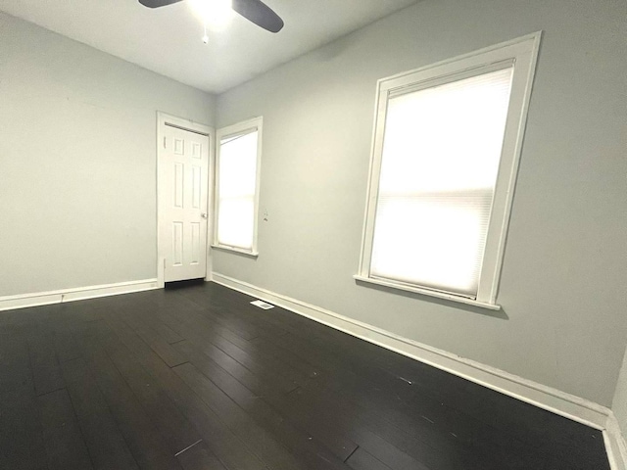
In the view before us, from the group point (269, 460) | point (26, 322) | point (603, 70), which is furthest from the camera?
point (26, 322)

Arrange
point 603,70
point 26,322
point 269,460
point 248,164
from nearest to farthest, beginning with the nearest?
point 269,460 < point 603,70 < point 26,322 < point 248,164

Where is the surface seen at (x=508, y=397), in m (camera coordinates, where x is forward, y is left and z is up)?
(1.51, -1.24, -1.03)

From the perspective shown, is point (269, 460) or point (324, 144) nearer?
point (269, 460)

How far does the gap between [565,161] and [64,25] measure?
4216mm

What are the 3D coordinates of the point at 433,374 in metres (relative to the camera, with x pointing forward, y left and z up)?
(1.70, -0.85, -0.99)

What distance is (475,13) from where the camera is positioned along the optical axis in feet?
5.18

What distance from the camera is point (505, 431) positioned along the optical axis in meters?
1.24

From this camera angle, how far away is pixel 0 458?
3.10ft

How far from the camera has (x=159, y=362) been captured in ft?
5.33

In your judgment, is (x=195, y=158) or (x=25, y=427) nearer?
(x=25, y=427)

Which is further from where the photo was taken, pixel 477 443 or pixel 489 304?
pixel 489 304

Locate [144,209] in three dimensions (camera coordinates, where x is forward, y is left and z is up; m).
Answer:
(3.05, 2.17, 0.33)

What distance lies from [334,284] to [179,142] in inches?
113

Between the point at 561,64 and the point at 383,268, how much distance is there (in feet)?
5.43

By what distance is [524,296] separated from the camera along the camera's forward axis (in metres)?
1.49

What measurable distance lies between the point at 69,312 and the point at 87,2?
2746mm

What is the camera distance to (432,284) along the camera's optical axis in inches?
71.9

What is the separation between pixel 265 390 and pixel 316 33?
289 cm

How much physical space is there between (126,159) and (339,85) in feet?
8.64

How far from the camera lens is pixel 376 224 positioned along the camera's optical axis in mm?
2084

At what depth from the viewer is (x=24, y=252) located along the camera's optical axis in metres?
2.36

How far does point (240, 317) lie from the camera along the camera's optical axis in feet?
8.02
